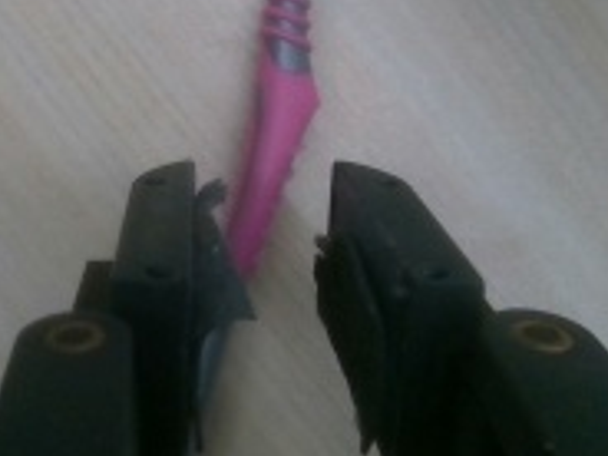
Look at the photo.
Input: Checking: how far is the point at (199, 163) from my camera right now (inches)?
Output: 5.1 inches
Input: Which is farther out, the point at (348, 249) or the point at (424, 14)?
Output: the point at (424, 14)
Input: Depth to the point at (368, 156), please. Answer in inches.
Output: 5.3 inches
